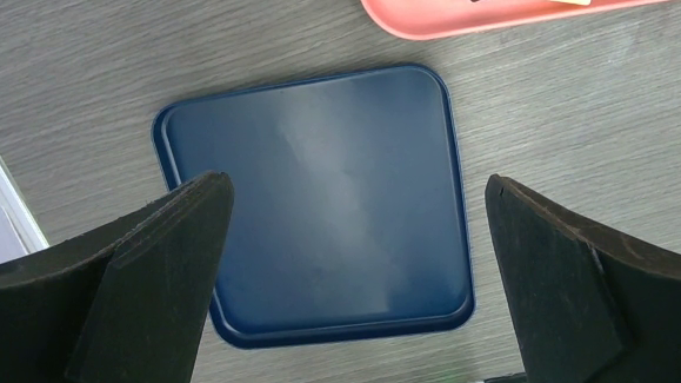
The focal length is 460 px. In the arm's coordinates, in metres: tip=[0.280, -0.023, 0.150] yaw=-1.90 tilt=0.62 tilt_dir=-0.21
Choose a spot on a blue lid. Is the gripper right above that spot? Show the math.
Blue lid: pixel (347, 243)
Spot straight below the gripper: (378, 98)
Gap right in the picture ≈ -0.020 m
Gap up in the picture ≈ -0.100 m
Picture right, in the arm's axes = (cos(yaw), sin(yaw)) = (cos(-1.90), sin(-1.90)) = (-0.323, -0.946)
Picture up, in the arm's axes = (-sin(yaw), cos(yaw)) = (0.946, -0.323)
Move = gap right * picture right + gap up * picture up = -0.020 * (-0.323, -0.946) + (-0.100) * (0.946, -0.323) = (-0.088, 0.051) m
New position = tip + move = (0.280, -0.023) + (-0.088, 0.051) = (0.192, 0.028) m
Distance to move = sqrt((-0.088)^2 + 0.051^2) = 0.102 m
Lined up (within 0.02 m)? 0.102 >= 0.02, so no
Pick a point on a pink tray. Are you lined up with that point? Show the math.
Pink tray: pixel (412, 1)
Spot straight below the gripper: (378, 98)
Gap right in the picture ≈ 0.018 m
Gap up in the picture ≈ 0.057 m
Picture right, in the arm's axes = (cos(yaw), sin(yaw)) = (cos(-1.90), sin(-1.90)) = (-0.323, -0.946)
Picture up, in the arm's axes = (-sin(yaw), cos(yaw)) = (0.946, -0.323)
Move = gap right * picture right + gap up * picture up = 0.018 * (-0.323, -0.946) + 0.057 * (0.946, -0.323) = (0.048, -0.035) m
New position = tip + move = (0.280, -0.023) + (0.048, -0.035) = (0.328, -0.058) m
Distance to move = sqrt(0.048^2 + (-0.035)^2) = 0.059 m
Lined up (within 0.02 m)? 0.059 >= 0.02, so no
